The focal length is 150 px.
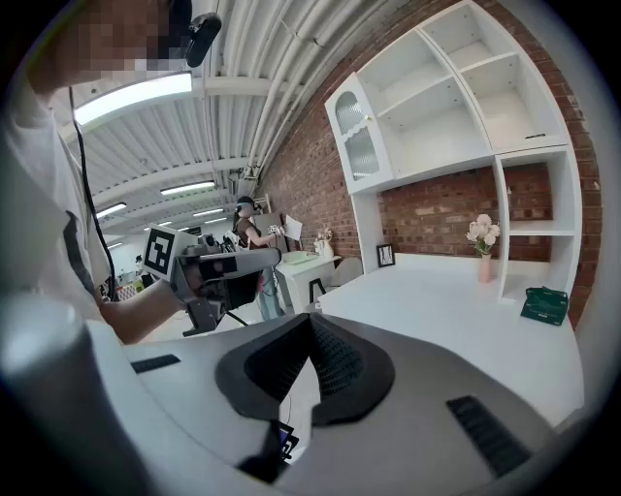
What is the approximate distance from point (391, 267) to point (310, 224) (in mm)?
1257

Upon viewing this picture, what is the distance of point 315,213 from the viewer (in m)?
1.792

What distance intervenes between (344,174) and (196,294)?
0.881 meters

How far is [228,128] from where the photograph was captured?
5.941 ft

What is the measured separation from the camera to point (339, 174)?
1282 millimetres

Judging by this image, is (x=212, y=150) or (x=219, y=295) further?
(x=212, y=150)

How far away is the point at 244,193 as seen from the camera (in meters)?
4.098

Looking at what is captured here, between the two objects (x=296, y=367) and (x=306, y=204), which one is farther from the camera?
(x=306, y=204)

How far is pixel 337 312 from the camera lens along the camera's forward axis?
1.968 feet

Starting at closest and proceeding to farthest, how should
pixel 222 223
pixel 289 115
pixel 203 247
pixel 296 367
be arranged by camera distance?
1. pixel 296 367
2. pixel 203 247
3. pixel 289 115
4. pixel 222 223

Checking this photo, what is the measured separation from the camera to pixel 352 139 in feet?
2.276

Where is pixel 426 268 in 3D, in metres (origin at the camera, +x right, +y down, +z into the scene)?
(0.680, 0.139, 0.735)

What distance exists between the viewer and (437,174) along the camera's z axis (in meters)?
0.537

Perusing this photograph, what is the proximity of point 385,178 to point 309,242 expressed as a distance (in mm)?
1601

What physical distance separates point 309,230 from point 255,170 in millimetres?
2047

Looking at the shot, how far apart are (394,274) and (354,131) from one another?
2.747 ft

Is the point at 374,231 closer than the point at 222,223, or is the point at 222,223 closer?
the point at 374,231

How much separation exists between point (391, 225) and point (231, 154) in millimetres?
3309

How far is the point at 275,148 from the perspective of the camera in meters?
2.276

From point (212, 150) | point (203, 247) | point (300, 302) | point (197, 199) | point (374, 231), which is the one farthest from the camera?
point (197, 199)

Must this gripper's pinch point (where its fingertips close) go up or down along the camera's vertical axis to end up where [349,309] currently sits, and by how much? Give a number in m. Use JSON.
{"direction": "down", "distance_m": 0.225}

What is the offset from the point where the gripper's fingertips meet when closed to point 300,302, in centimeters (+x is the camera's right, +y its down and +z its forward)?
(-9.3, 48.9, 122.6)

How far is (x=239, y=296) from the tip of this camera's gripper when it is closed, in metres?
0.157

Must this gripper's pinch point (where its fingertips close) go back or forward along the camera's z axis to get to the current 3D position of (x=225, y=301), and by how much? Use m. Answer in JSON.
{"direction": "forward", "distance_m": 0.098}

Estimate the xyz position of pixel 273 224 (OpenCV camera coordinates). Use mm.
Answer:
(-724, -404, 2762)

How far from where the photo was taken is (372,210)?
0.914 metres

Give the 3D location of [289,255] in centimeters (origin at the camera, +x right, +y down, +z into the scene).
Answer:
(-30.3, 14.2, 207.7)
